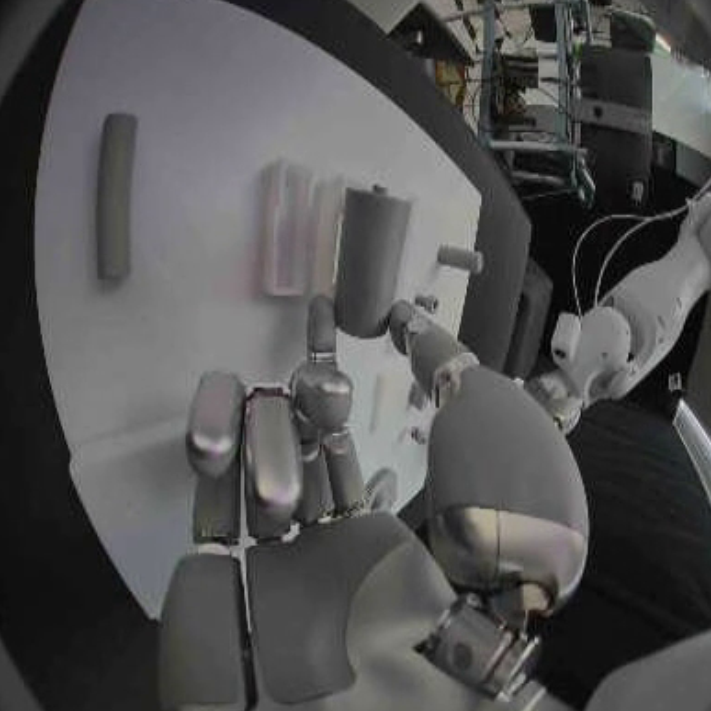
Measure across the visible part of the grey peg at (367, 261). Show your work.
Physical size ≈ 2.9 cm
Edge pixels: (339, 257), (399, 267)
Size in the image = √((399 - 339)² + (267 - 257)²) = 61 px
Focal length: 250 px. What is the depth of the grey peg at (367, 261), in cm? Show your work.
Depth = focal length × physical size / size in the image = 250 × 2.9 / 61 = 11.9 cm
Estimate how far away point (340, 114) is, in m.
0.120
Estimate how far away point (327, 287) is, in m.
0.154
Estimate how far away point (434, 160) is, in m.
0.194
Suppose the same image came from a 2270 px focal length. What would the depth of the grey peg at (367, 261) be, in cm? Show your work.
Depth = focal length × physical size / size in the image = 2270 × 2.9 / 61 = 107.9 cm
